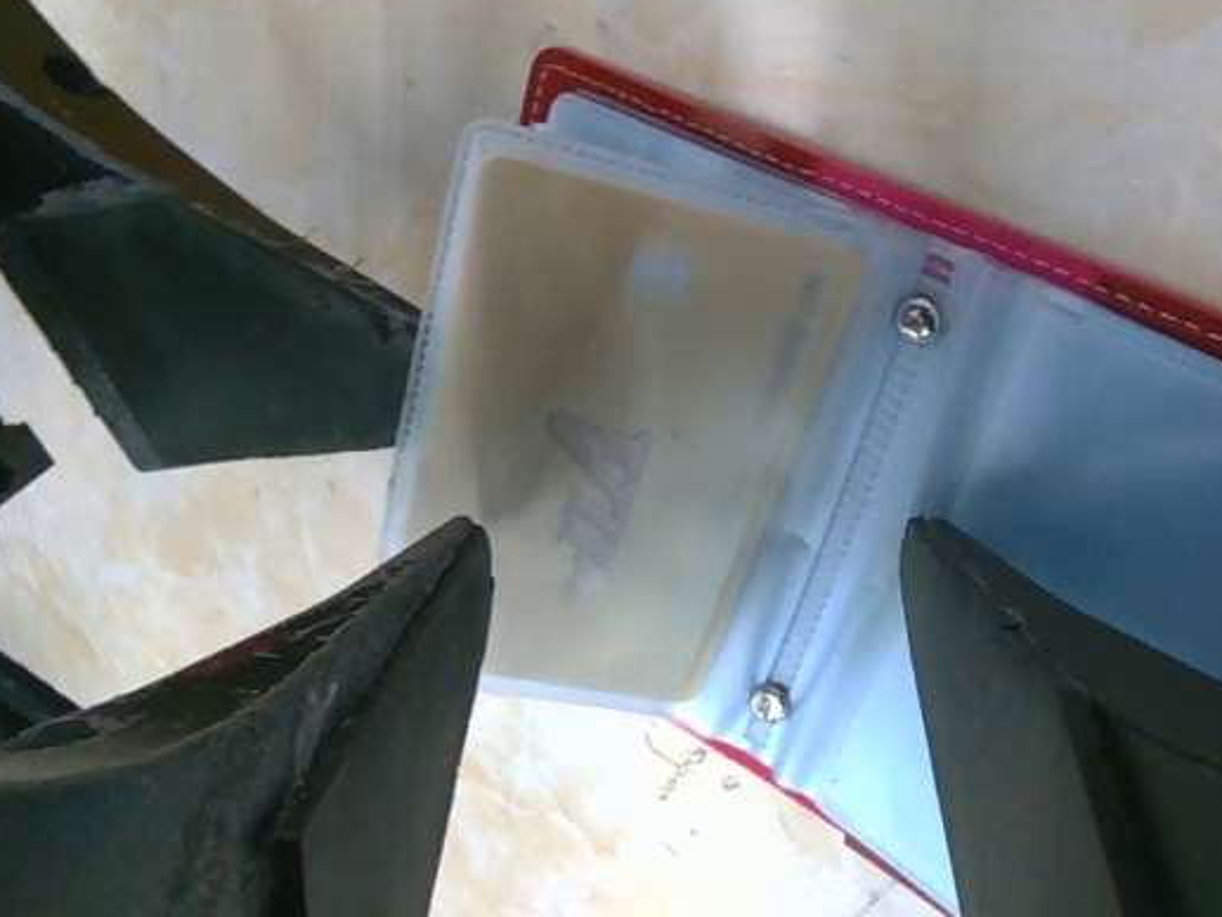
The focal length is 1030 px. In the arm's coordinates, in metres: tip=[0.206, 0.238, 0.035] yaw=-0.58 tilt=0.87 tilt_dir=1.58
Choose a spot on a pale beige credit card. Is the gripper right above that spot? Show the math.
Pale beige credit card: at (641, 322)
Spot straight below the gripper: (744, 515)
Gap right in the picture ≈ -0.006 m
Gap up in the picture ≈ 0.031 m
Picture right, in the arm's axes = (cos(yaw), sin(yaw)) = (cos(-0.58), sin(-0.58)) = (0.836, -0.548)
Picture up, in the arm's axes = (-sin(yaw), cos(yaw)) = (0.548, 0.836)
Move = gap right * picture right + gap up * picture up = -0.006 * (0.836, -0.548) + 0.031 * (0.548, 0.836) = (0.012, 0.029) m
Target = tip + move = (0.206, 0.238) + (0.012, 0.029) = (0.218, 0.267) m
Distance to move = sqrt(0.012^2 + 0.029^2) = 0.031 m
Lined up (within 0.02 m)? 0.031 >= 0.02, so no
